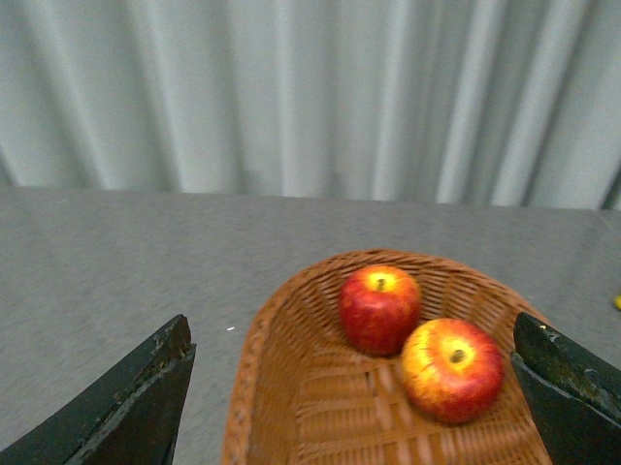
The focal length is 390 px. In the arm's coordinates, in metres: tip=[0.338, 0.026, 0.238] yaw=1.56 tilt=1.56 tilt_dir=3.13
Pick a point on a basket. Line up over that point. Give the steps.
Basket: pixel (313, 401)
Where the gripper would land: below the picture
Gap right in the picture: about -0.005 m
Gap up in the picture: about 0.121 m
Picture right, in the arm's axes = (cos(yaw), sin(yaw)) = (cos(1.56), sin(1.56)) = (0.011, 1.000)
Picture up, in the arm's axes = (-sin(yaw), cos(yaw)) = (-1.000, 0.011)
Move = gap right * picture right + gap up * picture up = -0.005 * (0.011, 1.000) + 0.121 * (-1.000, 0.011) = (-0.121, -0.004) m
New position = tip + move = (0.338, 0.026) + (-0.121, -0.004) = (0.217, 0.022) m
Distance to move = sqrt((-0.121)^2 + (-0.004)^2) = 0.121 m
Lined up already (within 0.02 m)? 0.121 >= 0.02, so no
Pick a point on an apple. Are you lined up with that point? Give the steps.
Apple: pixel (380, 295)
Where the gripper would land: below the picture
Gap right in the picture: about 0.047 m
Gap up in the picture: about 0.166 m
Picture right, in the arm's axes = (cos(yaw), sin(yaw)) = (cos(1.56), sin(1.56)) = (0.011, 1.000)
Picture up, in the arm's axes = (-sin(yaw), cos(yaw)) = (-1.000, 0.011)
Move = gap right * picture right + gap up * picture up = 0.047 * (0.011, 1.000) + 0.166 * (-1.000, 0.011) = (-0.165, 0.049) m
New position = tip + move = (0.338, 0.026) + (-0.165, 0.049) = (0.173, 0.075) m
Distance to move = sqrt((-0.165)^2 + 0.049^2) = 0.172 m
Lined up (within 0.02 m)? 0.172 >= 0.02, so no
